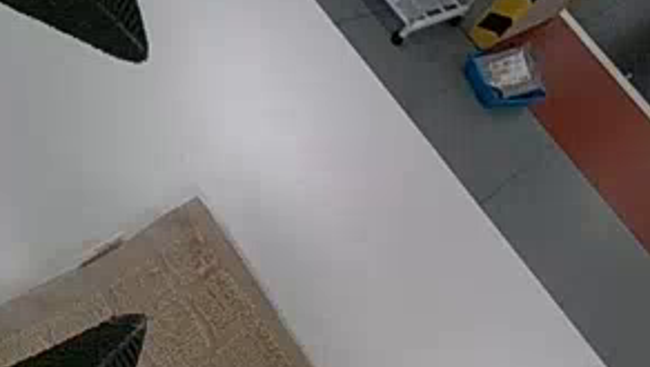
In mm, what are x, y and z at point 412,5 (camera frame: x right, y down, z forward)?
(331, -668, 1799)

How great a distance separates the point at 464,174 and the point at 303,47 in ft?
4.30

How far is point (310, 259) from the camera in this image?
292mm

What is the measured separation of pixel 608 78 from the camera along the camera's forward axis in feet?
7.88

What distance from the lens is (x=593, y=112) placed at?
217.2cm

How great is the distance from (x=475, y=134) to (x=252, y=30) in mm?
1485

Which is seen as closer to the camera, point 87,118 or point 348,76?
point 87,118

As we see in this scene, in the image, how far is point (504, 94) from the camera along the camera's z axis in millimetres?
1788

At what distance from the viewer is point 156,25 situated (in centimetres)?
32.8

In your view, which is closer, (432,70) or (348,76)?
(348,76)

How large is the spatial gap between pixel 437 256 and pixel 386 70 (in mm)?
1426

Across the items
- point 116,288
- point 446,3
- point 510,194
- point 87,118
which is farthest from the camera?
point 446,3

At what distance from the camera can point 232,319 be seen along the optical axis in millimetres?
252

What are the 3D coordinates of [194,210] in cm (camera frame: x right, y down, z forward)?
(-7.1, 1.5, 26.6)

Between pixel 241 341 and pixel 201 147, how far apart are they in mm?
119

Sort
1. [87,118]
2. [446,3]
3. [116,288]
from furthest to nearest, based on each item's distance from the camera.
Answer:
[446,3] > [87,118] > [116,288]

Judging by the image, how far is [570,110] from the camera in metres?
2.10

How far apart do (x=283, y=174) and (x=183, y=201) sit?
67 mm

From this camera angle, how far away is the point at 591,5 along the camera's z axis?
275.3 centimetres

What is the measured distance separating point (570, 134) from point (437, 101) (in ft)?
2.31

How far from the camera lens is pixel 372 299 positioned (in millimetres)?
296

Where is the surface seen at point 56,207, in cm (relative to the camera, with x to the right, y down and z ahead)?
(-13.6, 1.2, 24.7)

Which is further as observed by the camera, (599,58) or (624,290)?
(599,58)
